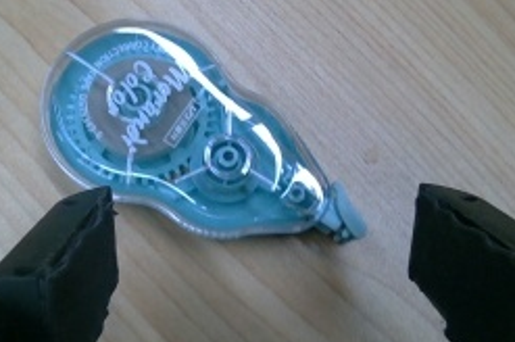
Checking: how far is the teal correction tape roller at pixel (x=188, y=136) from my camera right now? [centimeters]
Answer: Close to 11.9 cm.
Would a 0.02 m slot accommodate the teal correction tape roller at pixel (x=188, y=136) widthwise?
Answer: No.
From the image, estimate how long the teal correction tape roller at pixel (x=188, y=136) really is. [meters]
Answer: It's about 0.075 m long.
